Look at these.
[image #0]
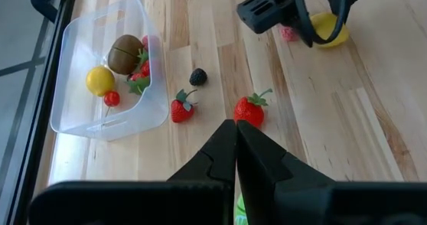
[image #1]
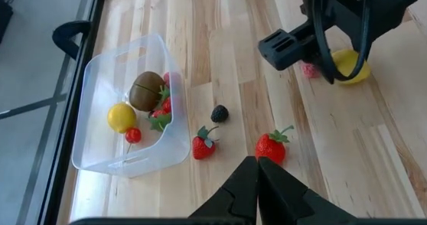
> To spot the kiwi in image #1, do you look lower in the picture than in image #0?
Yes
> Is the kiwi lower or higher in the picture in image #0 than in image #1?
Higher
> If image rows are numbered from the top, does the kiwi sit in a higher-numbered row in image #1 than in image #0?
Yes
